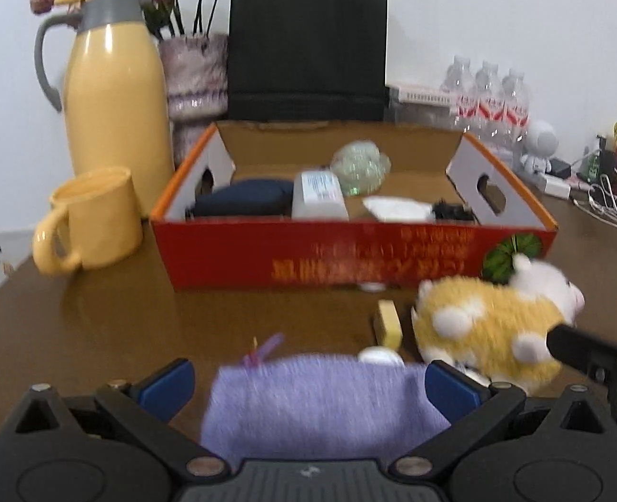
Distance of point <44, 78> from the lens? Give it in cm.
=> 29.6 cm
Any idea how far point <343, 160> is from point <365, 346>? Give it in cm.
=> 23.4 cm
Quick one: depth of point <338, 207>? Give it in cm.
=> 27.1 cm
